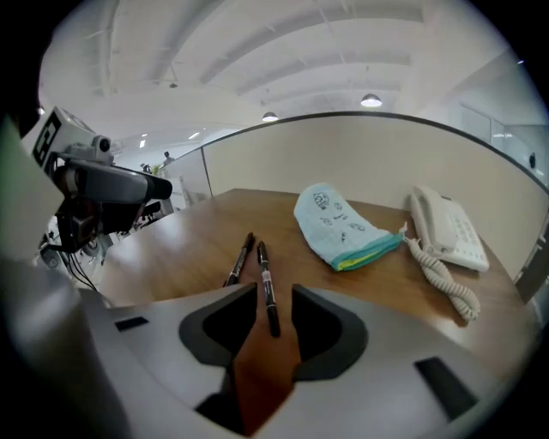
> what is distance of the spot at pixel (246, 255) to the camera
20.0 centimetres
> How far is it from the spot at pixel (236, 206) over to the spot at pixel (323, 294)?
39.1 centimetres
> Identify whichever of the spot at pixel (371, 144) and the spot at pixel (298, 156) lies farther from the camera.
the spot at pixel (298, 156)
> Which is closer: the spot at pixel (241, 268), the spot at pixel (236, 206)?
the spot at pixel (241, 268)
> Give me the depth of the spot at pixel (323, 294).
7.9 centimetres
> Depth estimate for the spot at pixel (177, 225), please.
32.5 centimetres
